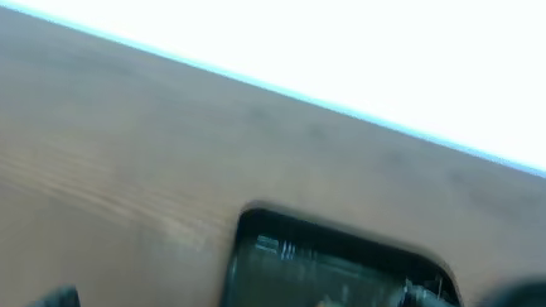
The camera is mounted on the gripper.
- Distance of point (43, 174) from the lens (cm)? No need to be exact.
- 35 cm
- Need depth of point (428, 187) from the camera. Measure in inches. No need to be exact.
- 21 in
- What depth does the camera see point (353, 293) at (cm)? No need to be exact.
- 35 cm
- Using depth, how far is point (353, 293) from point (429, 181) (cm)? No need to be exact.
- 26 cm
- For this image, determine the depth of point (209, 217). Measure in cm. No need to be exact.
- 38 cm
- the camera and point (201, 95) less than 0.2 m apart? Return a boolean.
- false
